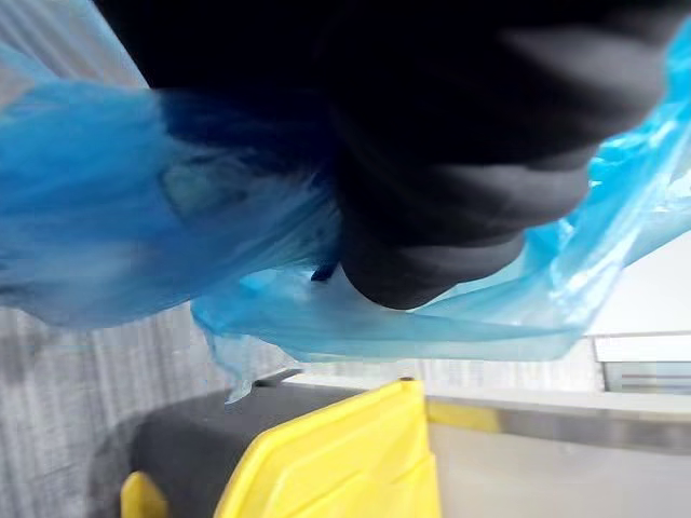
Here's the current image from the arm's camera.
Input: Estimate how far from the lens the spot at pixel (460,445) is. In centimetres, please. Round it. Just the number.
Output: 46
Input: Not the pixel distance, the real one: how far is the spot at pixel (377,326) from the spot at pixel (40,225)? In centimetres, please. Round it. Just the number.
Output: 13
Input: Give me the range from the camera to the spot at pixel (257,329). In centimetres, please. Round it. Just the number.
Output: 15
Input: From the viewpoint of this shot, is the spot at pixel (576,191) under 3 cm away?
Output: no
